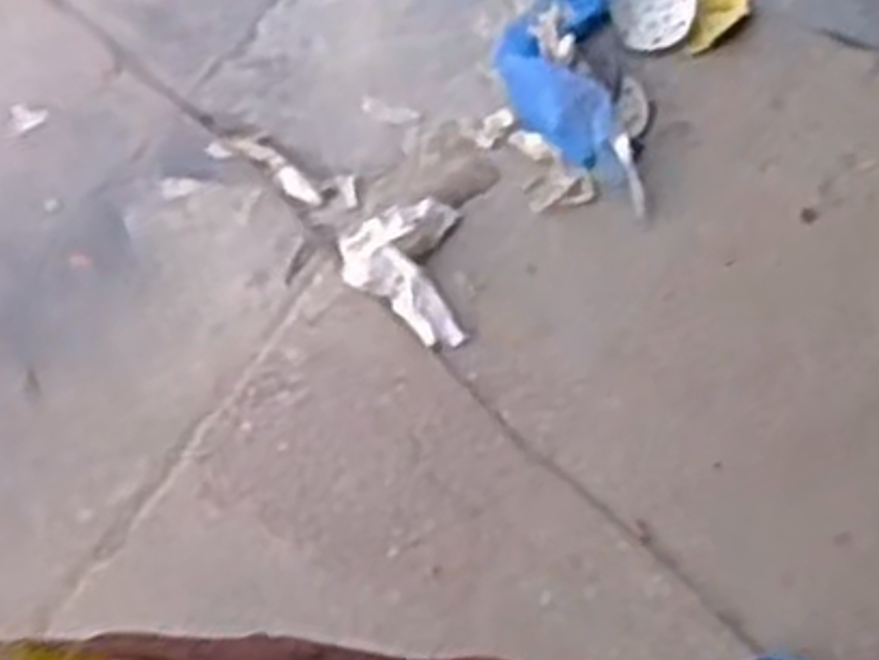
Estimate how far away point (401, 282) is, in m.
1.852
